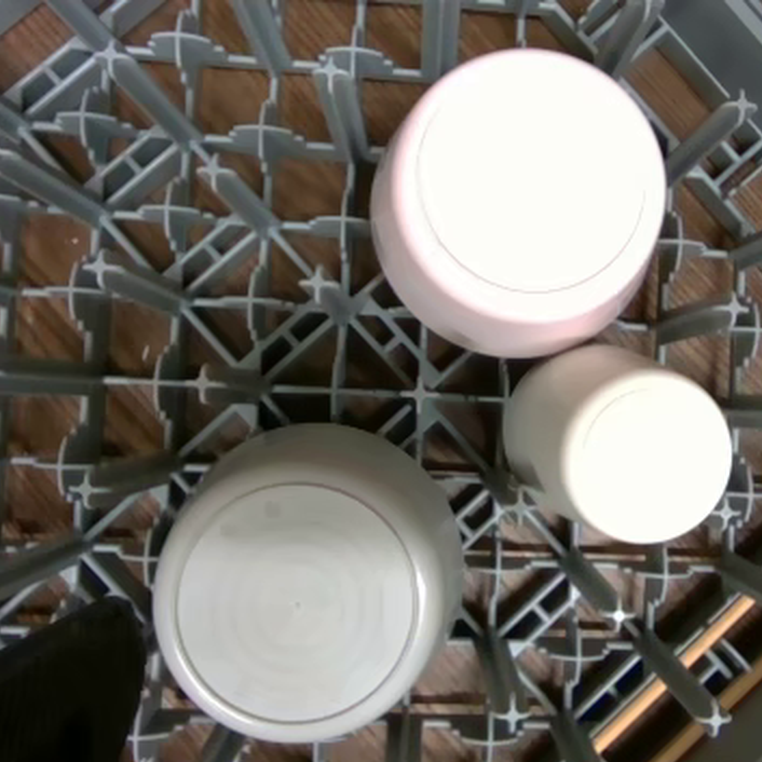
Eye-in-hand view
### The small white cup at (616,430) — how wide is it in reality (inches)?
2.2

